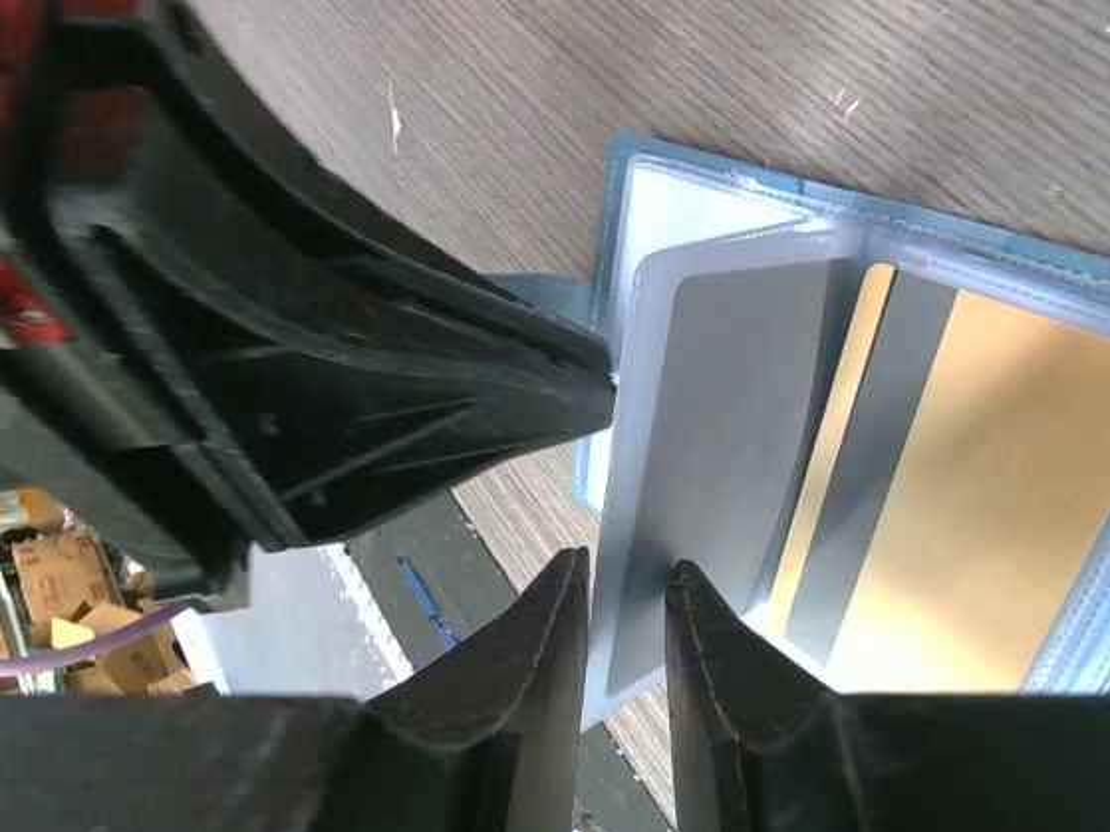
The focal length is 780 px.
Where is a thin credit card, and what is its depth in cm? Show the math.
Location: (985, 427)
Opposite edges: (810, 458), (1092, 547)
Span in the image = √((1092 - 810)² + (547 - 458)²) = 296 px
True span ≈ 5.3 cm
Distance from the camera = focal length × true span / span in the image = 780 × 5.3 / 296 = 14.0 cm
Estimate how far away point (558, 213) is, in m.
0.220
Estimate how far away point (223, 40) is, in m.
0.372
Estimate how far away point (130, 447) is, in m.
0.126
